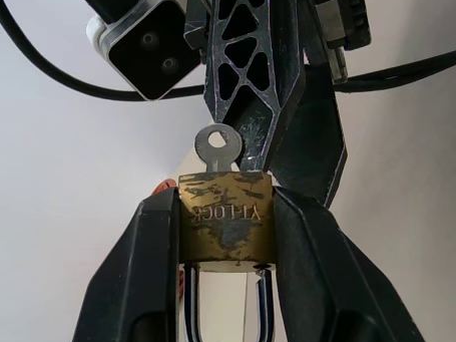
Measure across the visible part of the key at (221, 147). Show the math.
Actual size ≈ 1.2 cm
Opposite edges: (194, 147), (242, 147)
Size in pixels = 242 − 194 = 48 px
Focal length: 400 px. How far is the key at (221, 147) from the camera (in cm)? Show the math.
Depth = focal length × actual size / size in pixels = 400 × 1.2 / 48 = 10.0 cm
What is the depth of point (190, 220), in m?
0.092
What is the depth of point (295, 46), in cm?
11.2
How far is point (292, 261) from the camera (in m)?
0.079
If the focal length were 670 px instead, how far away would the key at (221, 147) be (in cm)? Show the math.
Depth = focal length × actual size / size in pixels = 670 × 1.2 / 48 = 16.8 cm
